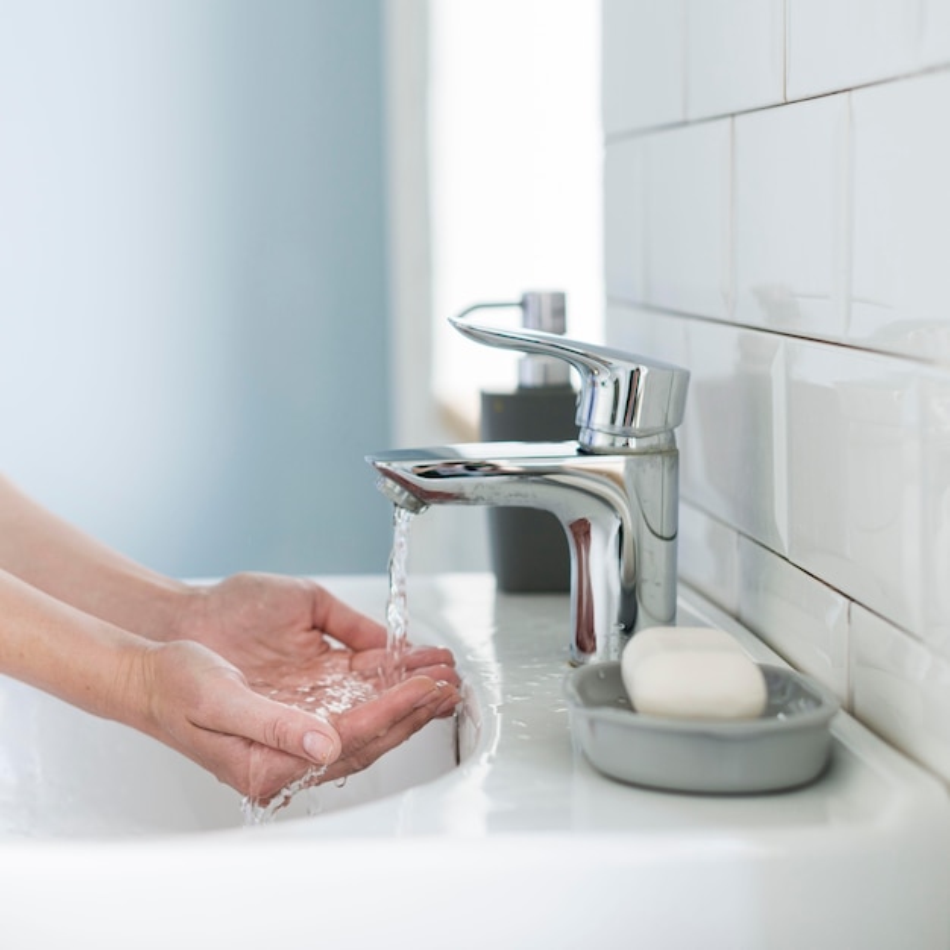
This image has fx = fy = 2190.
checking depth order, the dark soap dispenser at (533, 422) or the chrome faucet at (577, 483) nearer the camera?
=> chrome faucet
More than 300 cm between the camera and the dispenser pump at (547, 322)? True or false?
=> False.
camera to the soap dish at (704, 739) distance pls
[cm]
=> 91.2
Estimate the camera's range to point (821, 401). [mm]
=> 1036
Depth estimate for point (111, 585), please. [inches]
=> 49.6
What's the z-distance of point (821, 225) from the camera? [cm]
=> 102.9
